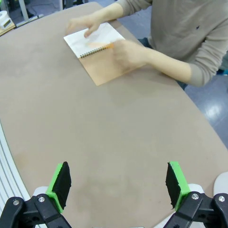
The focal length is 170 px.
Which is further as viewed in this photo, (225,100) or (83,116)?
(225,100)

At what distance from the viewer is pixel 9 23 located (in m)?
1.426

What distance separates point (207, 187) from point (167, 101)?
0.308m

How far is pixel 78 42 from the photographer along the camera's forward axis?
2.072 feet

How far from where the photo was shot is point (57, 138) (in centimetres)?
47.4

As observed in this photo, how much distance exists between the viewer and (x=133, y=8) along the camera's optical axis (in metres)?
0.703

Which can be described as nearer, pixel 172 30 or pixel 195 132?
pixel 195 132

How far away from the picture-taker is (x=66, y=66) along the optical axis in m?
0.583

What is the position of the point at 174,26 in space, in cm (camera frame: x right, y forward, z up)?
(24.1, 60.3, 35.4)

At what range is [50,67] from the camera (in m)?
0.575

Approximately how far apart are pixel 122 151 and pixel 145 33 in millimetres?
1886

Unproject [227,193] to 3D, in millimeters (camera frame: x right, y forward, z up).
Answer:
(306, 360, -214)

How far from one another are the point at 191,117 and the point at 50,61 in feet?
1.751

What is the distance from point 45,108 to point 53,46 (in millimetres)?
273

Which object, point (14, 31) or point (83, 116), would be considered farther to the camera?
point (14, 31)

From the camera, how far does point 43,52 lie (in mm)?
604

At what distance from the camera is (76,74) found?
57.1cm
